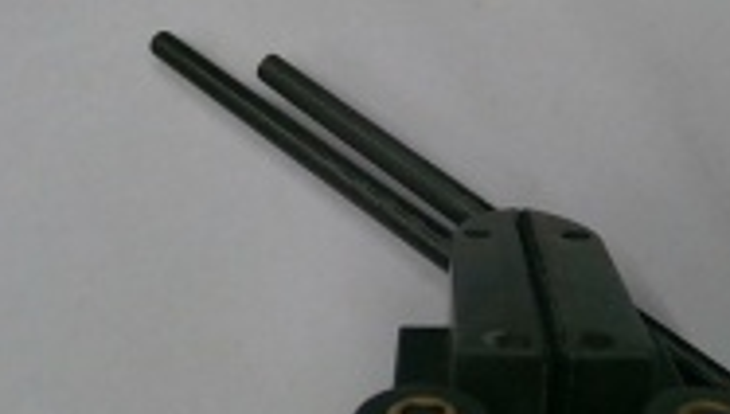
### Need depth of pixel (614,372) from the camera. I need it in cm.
Depth: 6.7 centimeters.

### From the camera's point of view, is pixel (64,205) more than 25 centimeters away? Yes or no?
no

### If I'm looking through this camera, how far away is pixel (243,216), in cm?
The camera is 12.4 centimeters from pixel (243,216).

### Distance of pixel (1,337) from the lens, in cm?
Approximately 12.2 centimeters.

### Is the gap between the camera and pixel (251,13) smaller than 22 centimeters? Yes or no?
yes

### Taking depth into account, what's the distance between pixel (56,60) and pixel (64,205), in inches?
Roughly 1.0 inches.

